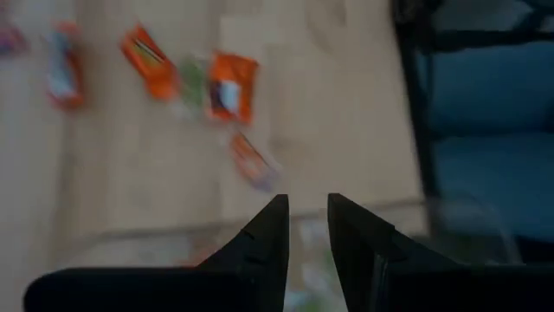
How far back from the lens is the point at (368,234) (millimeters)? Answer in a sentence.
The point at (368,234) sits about 71 mm away.

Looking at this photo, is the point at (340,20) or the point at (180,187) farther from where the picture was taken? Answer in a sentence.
The point at (340,20) is the farther one.

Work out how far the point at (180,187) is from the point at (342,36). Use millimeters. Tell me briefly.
232 mm or so.

